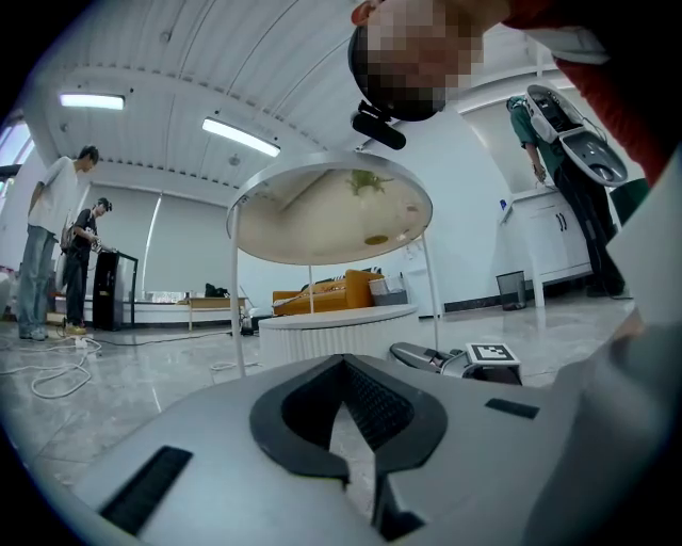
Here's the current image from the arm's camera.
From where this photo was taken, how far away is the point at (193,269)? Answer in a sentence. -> Seen from the camera, the point at (193,269) lies at a depth of 7.2 feet.
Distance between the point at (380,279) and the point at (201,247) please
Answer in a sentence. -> Between the point at (380,279) and the point at (201,247), the distance is 10.1 feet.
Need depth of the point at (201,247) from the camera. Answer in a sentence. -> In camera coordinates, the point at (201,247) has a depth of 7.7 feet.
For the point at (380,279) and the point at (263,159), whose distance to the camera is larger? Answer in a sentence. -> Between the point at (380,279) and the point at (263,159), the object deeper in the scene is the point at (263,159).
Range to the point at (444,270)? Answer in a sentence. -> Relative to the camera, the point at (444,270) sits at a depth of 5.0 feet.
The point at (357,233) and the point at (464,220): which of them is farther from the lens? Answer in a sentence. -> Of the point at (357,233) and the point at (464,220), the one sitting further away is the point at (464,220).
